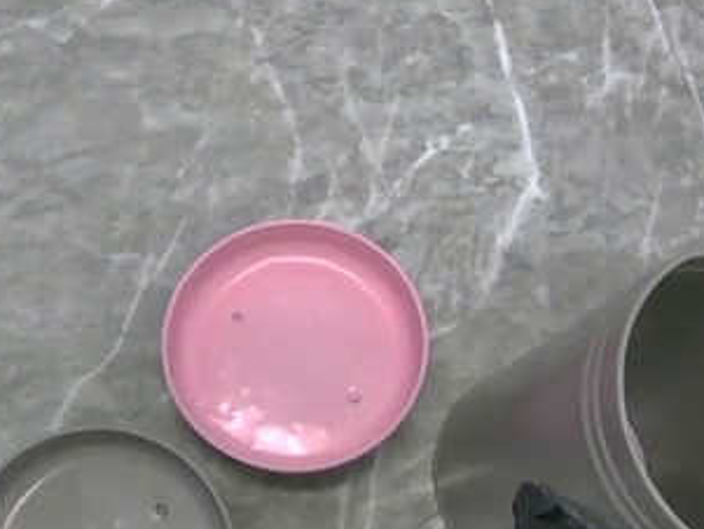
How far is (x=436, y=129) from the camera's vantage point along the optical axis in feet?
1.57

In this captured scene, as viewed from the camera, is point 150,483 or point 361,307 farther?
point 361,307

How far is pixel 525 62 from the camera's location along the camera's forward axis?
50.8cm

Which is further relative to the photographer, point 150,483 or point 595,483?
point 150,483

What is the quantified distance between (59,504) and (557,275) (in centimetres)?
26.2

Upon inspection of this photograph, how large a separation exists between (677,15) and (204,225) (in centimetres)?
30.2

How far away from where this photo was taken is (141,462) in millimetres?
377

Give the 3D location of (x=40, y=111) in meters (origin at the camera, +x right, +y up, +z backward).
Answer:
(-0.144, 0.070, -0.426)

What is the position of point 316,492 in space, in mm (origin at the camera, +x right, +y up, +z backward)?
(-15, -101, -395)

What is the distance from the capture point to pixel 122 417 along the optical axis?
38.5 cm

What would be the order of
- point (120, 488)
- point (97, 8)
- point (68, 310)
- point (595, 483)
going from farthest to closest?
point (97, 8), point (68, 310), point (120, 488), point (595, 483)

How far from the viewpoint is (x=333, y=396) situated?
40.0 cm

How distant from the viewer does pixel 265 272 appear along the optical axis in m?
0.42

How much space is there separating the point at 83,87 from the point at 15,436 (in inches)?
6.62

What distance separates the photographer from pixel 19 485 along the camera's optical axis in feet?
1.19

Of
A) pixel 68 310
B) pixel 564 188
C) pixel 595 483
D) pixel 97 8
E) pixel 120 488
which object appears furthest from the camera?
pixel 564 188

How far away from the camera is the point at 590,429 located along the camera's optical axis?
0.938 ft

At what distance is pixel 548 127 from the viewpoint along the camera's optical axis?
497mm

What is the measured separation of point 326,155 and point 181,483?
17.5cm

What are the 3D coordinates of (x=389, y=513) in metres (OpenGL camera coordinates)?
(0.017, -0.111, -0.400)

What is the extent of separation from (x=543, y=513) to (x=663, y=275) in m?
0.18

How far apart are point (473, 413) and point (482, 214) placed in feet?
0.39

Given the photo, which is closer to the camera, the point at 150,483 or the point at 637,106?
the point at 150,483
